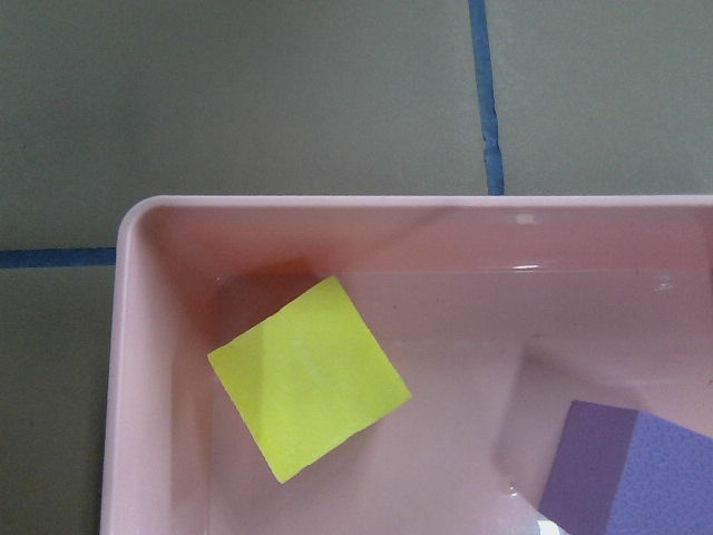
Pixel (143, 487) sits 18.9cm from the camera.
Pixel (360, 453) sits 26.6cm from the camera.
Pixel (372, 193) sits 29.3cm from the camera.
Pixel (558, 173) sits 29.9cm from the camera.
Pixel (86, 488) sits 26.1cm from the camera.
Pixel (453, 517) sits 26.2cm from the camera.
